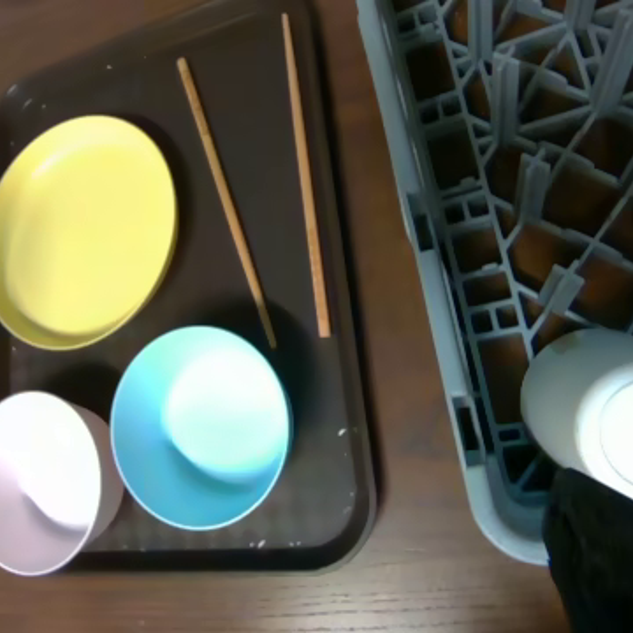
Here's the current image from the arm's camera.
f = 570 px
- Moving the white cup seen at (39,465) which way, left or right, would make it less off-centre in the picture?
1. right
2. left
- 1.
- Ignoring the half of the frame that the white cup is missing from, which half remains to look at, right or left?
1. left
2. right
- 1.
